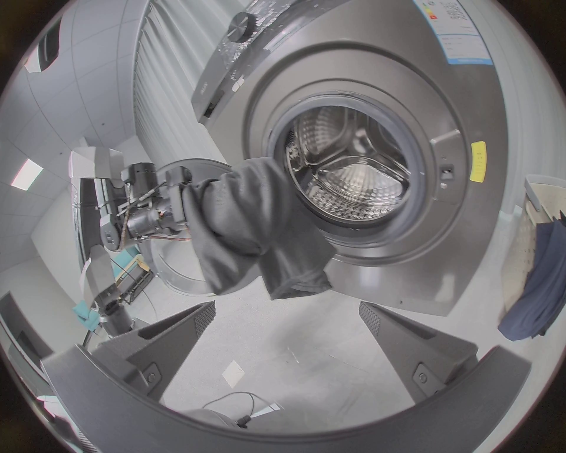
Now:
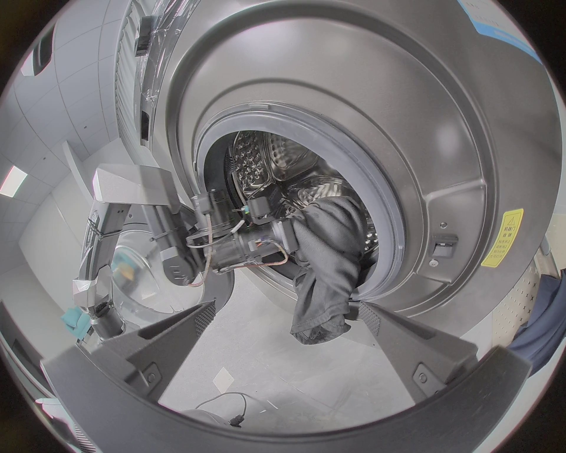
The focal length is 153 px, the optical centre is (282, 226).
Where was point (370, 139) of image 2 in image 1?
[401, 112]
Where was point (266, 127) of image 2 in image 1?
[345, 104]
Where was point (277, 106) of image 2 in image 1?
[354, 93]
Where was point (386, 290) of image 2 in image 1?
[416, 219]
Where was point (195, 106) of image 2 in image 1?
[283, 87]
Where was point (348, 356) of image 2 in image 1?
hidden
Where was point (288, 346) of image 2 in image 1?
[318, 316]
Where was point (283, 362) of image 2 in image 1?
[314, 331]
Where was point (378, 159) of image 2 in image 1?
[406, 122]
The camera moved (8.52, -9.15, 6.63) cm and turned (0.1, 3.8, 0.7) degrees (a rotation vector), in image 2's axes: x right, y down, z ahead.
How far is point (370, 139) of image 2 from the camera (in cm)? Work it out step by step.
Same point in image 1: (401, 112)
Lens distortion: too large to triangulate
Depth by eye ≈ 7.7 cm
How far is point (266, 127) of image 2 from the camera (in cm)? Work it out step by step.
Same point in image 1: (345, 104)
Lens distortion: too large to triangulate
Depth by eye ≈ 10.5 cm
